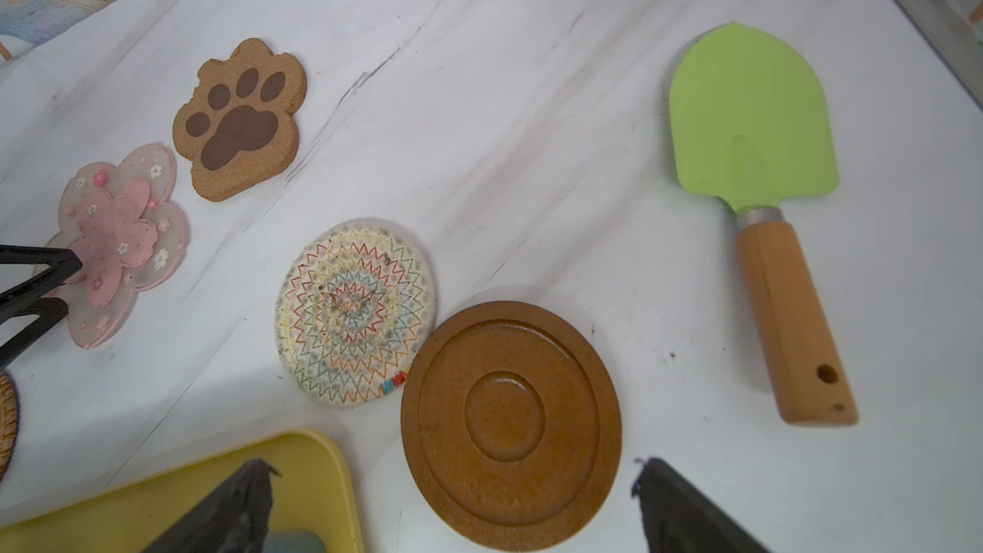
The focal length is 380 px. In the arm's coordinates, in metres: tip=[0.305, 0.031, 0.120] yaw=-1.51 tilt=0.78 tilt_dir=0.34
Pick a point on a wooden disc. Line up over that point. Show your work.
Wooden disc: at (510, 409)
Spot straight below the gripper: (499, 428)
Offset right in the image ≈ 0.006 m
Offset up in the image ≈ 0.009 m
Image right, in the arm's axes = (cos(yaw), sin(yaw)) = (cos(-1.51), sin(-1.51)) = (0.061, -0.998)
Image up, in the arm's axes = (-sin(yaw), cos(yaw)) = (0.998, 0.061)
Move = offset right · image right + offset up · image up = 0.006 · (0.061, -0.998) + 0.009 · (0.998, 0.061) = (0.009, -0.005) m
New position = tip + move = (0.305, 0.031) + (0.009, -0.005) = (0.314, 0.026) m
Distance to move = √(0.009² + (-0.005)²) = 0.010 m
Lined up before moving (within 0.02 m)? 0.010 < 0.02, so yes
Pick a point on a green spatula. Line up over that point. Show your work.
Green spatula: at (752, 137)
Spot straight below the gripper: (499, 428)
Offset right in the image ≈ 0.136 m
Offset up in the image ≈ 0.135 m
Image right, in the arm's axes = (cos(yaw), sin(yaw)) = (cos(-1.51), sin(-1.51)) = (0.061, -0.998)
Image up, in the arm's axes = (-sin(yaw), cos(yaw)) = (0.998, 0.061)
Move = offset right · image right + offset up · image up = 0.136 · (0.061, -0.998) + 0.135 · (0.998, 0.061) = (0.143, -0.127) m
New position = tip + move = (0.305, 0.031) + (0.143, -0.127) = (0.448, -0.096) m
Distance to move = √(0.143² + (-0.127)²) = 0.191 m
Lined up before moving (within 0.02 m)? 0.191 ≥ 0.02, so no
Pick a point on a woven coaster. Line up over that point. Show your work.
Woven coaster: at (354, 314)
Spot straight below the gripper: (499, 428)
Offset right in the image ≈ -0.085 m
Offset up in the image ≈ 0.058 m
Image right, in the arm's axes = (cos(yaw), sin(yaw)) = (cos(-1.51), sin(-1.51)) = (0.061, -0.998)
Image up, in the arm's axes = (-sin(yaw), cos(yaw)) = (0.998, 0.061)
Move = offset right · image right + offset up · image up = -0.085 · (0.061, -0.998) + 0.058 · (0.998, 0.061) = (0.053, 0.088) m
New position = tip + move = (0.305, 0.031) + (0.053, 0.088) = (0.358, 0.119) m
Distance to move = √(0.053² + 0.088²) = 0.103 m
Lined up before moving (within 0.02 m)? 0.103 ≥ 0.02, so no
